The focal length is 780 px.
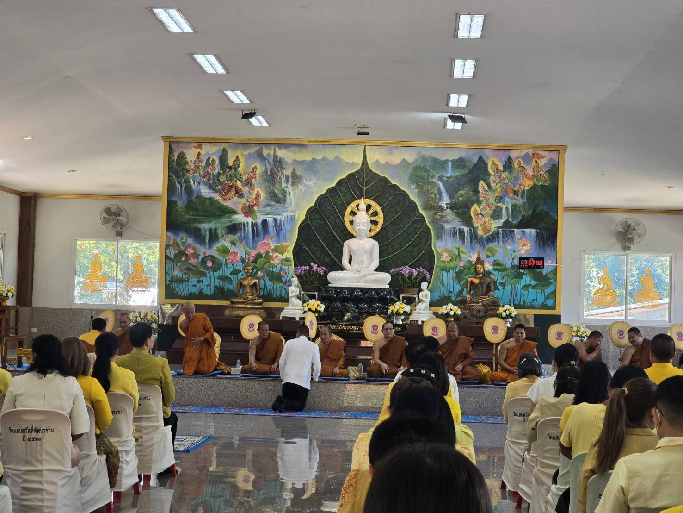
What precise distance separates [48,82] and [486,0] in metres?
5.21

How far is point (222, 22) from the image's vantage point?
24.7ft

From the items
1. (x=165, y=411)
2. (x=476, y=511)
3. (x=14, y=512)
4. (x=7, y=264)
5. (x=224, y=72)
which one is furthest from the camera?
(x=7, y=264)

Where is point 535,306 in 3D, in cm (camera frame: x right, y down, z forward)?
(308, 80, 1241)

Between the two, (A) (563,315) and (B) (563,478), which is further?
(A) (563,315)

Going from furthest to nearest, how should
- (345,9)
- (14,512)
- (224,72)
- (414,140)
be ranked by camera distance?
1. (414,140)
2. (224,72)
3. (345,9)
4. (14,512)

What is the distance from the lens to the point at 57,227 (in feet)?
59.1

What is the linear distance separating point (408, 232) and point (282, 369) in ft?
14.6

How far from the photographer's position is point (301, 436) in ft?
24.0

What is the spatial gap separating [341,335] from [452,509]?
34.1 feet

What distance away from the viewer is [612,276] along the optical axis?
60.6 ft

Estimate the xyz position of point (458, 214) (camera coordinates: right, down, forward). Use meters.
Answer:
(1.88, -0.67, 12.56)

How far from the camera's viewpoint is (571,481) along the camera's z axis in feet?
10.7

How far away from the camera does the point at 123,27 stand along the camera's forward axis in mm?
7605

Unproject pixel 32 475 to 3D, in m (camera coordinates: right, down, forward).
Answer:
(-1.52, 1.07, 3.83)

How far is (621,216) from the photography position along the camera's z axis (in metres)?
18.4

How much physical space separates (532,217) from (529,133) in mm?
1480

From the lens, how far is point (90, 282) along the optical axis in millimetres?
18094

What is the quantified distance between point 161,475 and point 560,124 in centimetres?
778

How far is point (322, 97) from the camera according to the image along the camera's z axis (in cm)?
1012

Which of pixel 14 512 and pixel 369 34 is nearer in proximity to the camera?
pixel 14 512

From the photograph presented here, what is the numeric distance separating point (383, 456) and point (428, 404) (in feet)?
1.74

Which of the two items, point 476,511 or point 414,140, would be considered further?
point 414,140
